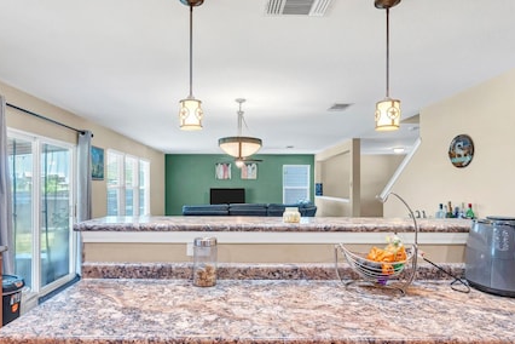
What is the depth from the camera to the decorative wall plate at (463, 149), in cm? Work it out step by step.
Opposite edges: (461, 134), (461, 168)
Real size across the view ≈ 34.8 cm
Size in the image = 168 - 134 = 34 px
Focal length ≈ 340 px
Depth = focal length * real size / size in the image = 340 * 34.8 / 34 = 348.0 cm
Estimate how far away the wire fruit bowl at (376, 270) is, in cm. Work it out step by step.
Opposite edges: (335, 269), (417, 269)
Real size across the view ≈ 37.9 cm
Size in the image = 417 - 335 = 82 px
Depth = focal length * real size / size in the image = 340 * 37.9 / 82 = 157.1 cm
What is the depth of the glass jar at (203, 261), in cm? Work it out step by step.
Opposite edges: (205, 236), (204, 287)
Real size across the view ≈ 24.5 cm
Size in the image = sqrt((205 - 204)^2 + (287 - 236)^2) = 51 px
Depth = focal length * real size / size in the image = 340 * 24.5 / 51 = 163.3 cm
